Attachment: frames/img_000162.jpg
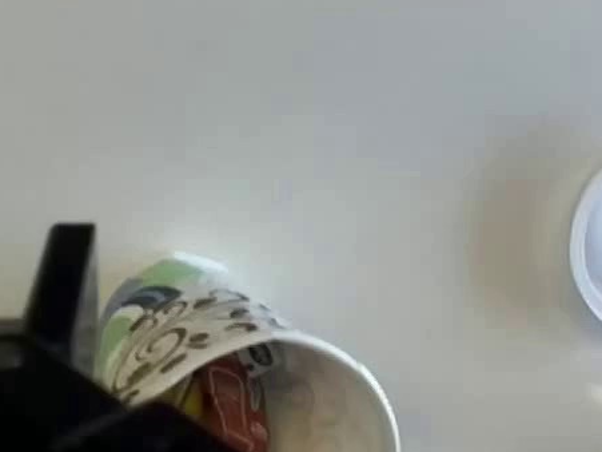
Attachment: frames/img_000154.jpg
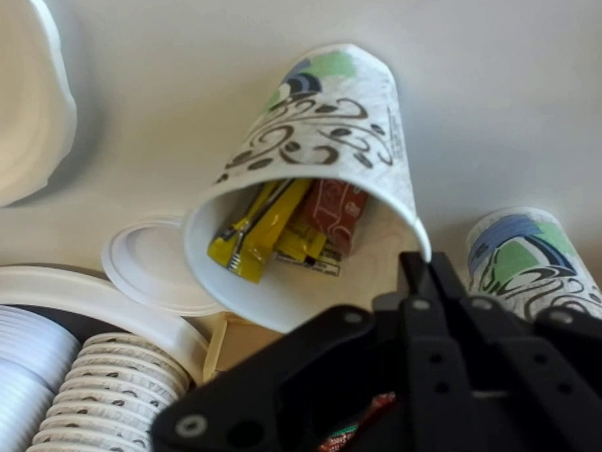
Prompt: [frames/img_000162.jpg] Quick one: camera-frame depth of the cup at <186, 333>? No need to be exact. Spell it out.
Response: Twelve inches.

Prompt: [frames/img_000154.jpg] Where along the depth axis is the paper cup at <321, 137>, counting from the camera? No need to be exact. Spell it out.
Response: Six inches.

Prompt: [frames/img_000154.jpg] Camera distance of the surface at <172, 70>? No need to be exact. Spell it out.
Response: Ten inches.

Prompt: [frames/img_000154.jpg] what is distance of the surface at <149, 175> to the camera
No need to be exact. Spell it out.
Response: Twelve inches.

